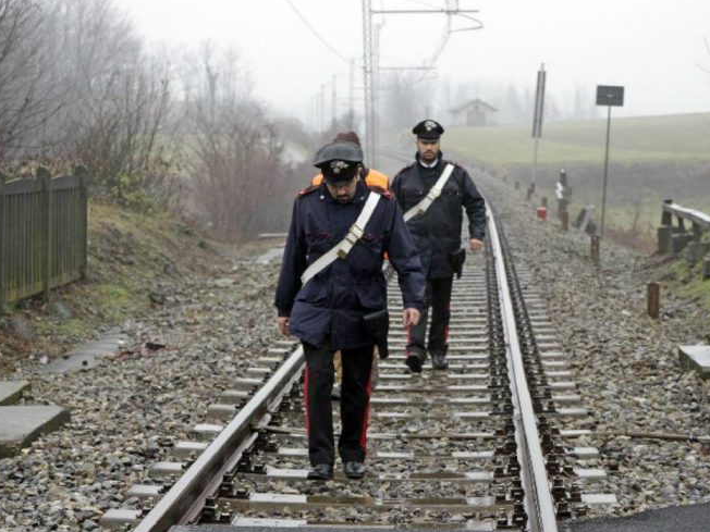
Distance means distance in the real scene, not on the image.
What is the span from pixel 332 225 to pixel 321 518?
1.66 m

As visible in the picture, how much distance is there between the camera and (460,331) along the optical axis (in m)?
12.8

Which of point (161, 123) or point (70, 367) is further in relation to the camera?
point (161, 123)

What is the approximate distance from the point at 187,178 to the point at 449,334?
27.9m

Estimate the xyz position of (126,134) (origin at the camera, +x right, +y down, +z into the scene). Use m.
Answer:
(-4.19, -2.42, 22.07)

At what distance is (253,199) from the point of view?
3249cm

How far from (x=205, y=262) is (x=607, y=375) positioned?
36.8 ft

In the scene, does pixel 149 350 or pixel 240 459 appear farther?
pixel 149 350

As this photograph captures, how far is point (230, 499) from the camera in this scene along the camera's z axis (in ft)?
20.9

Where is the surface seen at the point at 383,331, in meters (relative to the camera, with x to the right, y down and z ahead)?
(0.16, 0.37, 6.87)

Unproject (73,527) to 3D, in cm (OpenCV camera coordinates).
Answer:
(-141, 131, 602)

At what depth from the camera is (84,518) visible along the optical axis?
20.1ft

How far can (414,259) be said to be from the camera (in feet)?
23.6

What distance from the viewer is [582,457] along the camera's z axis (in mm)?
7449

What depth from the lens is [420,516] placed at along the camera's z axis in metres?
6.21

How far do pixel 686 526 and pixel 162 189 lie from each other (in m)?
18.8

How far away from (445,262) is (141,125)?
1403 cm

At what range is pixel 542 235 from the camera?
27231mm

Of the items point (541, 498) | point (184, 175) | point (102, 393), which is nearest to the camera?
point (541, 498)

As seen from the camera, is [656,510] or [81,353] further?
[81,353]

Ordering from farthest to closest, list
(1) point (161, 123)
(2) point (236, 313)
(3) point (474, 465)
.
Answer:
1. (1) point (161, 123)
2. (2) point (236, 313)
3. (3) point (474, 465)

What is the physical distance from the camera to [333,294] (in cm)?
683

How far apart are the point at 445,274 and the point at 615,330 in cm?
367
